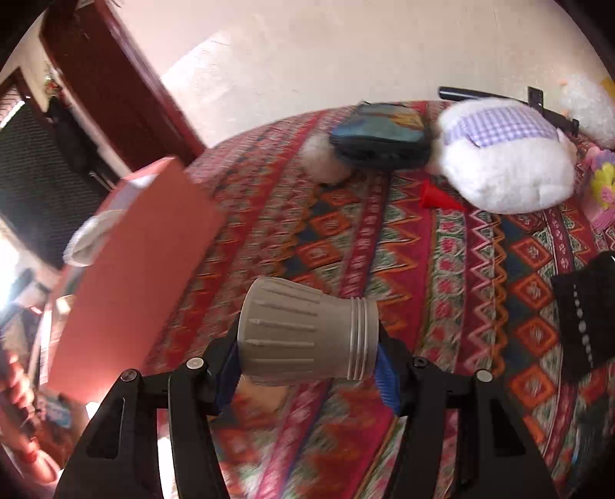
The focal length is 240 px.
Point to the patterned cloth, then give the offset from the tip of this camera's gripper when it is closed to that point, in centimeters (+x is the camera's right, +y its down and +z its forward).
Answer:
(442, 276), offset (10.1, -1.9, 2.2)

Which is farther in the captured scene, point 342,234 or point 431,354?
point 342,234

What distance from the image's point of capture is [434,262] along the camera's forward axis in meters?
0.159

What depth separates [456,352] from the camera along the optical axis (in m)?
0.118

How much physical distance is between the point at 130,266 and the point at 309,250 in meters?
0.200

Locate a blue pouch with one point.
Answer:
(381, 131)

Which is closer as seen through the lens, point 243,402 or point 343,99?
point 243,402

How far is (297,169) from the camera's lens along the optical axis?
0.307m

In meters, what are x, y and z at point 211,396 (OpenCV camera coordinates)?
(-0.031, 0.048, 0.063)

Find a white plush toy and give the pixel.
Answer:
[507, 169]

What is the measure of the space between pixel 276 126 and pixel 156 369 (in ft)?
1.660

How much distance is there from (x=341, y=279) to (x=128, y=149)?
1661 mm

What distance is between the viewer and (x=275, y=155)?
1.204ft

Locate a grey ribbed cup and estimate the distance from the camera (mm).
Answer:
(304, 334), 97 mm

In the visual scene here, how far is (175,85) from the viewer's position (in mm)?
579

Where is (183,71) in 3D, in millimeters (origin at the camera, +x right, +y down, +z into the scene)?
(-399, -600, 522)

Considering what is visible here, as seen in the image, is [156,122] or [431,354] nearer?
[431,354]

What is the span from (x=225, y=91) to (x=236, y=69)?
9.5cm

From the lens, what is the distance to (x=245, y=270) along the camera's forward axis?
233 mm

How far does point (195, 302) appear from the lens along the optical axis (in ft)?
0.778

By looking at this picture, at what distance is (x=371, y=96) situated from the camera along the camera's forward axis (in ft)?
1.459
